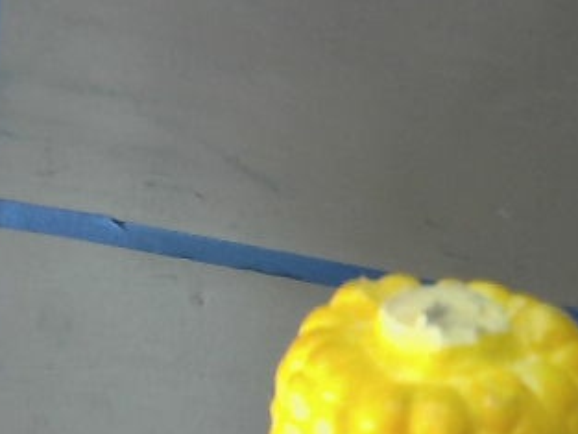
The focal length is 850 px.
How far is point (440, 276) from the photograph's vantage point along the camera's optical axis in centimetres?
31.2

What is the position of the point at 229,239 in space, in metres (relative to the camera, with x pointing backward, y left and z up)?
(-0.313, 0.021, -0.008)

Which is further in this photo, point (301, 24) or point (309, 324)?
point (301, 24)

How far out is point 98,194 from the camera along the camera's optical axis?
312 millimetres

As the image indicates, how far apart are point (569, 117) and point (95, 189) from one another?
0.169 m

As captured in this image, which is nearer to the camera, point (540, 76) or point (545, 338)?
point (545, 338)

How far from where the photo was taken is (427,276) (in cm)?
31.2

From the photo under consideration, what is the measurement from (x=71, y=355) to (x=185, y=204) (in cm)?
7.6

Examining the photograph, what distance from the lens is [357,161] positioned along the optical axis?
0.302m

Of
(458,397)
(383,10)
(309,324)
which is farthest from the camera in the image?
(383,10)

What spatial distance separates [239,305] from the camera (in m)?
0.320

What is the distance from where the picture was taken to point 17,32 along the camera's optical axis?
29.9 centimetres

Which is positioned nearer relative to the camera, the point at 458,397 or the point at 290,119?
the point at 458,397

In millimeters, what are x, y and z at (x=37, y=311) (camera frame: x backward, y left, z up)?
(-326, 93, -35)

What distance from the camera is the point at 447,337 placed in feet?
0.366

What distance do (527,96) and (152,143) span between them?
131 mm

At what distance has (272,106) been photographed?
0.982 feet

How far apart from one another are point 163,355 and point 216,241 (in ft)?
0.168

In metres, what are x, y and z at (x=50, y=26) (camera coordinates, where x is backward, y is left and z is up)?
(-0.297, 0.079, 0.063)

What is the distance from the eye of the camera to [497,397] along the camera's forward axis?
0.346ft

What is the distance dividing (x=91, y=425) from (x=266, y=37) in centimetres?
16.5

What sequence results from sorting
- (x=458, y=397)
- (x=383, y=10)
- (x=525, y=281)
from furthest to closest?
(x=525, y=281), (x=383, y=10), (x=458, y=397)
